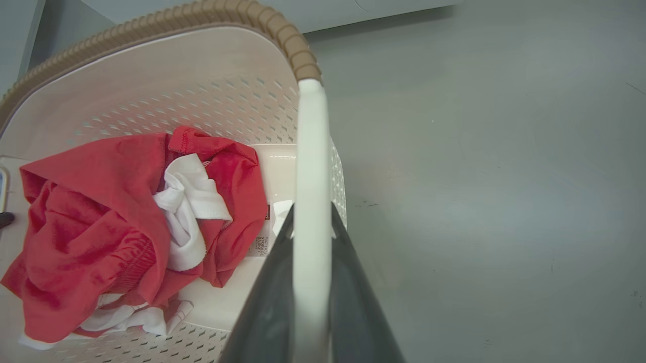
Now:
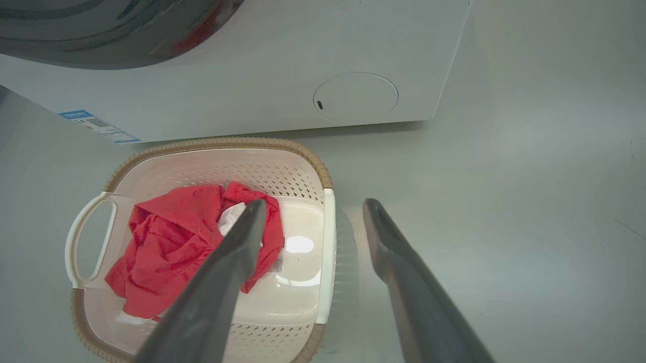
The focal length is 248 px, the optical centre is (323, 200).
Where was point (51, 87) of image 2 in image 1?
out of view
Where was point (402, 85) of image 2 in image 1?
out of view
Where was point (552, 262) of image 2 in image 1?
[601, 137]
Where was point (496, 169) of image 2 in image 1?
[557, 55]
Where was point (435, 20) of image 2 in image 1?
out of view
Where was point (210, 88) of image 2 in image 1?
out of view
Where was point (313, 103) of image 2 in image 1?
out of view
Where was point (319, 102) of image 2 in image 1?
out of view
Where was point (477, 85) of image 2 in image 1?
out of view
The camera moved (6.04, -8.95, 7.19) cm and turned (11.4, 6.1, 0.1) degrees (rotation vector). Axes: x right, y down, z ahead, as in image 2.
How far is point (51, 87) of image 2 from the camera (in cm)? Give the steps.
Match in image 1: out of view, so can't triangulate
Depth by eye: about 31.8 cm
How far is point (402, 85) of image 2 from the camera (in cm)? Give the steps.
Match in image 1: out of view, so can't triangulate
Depth by eye: about 29.2 cm
